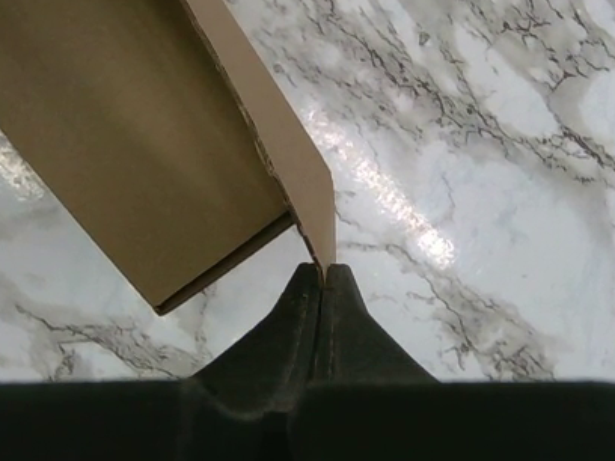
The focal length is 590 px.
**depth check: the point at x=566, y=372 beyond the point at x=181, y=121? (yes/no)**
Yes

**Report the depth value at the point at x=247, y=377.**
Around 82 mm.

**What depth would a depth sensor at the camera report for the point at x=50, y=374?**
274 mm, roughly.

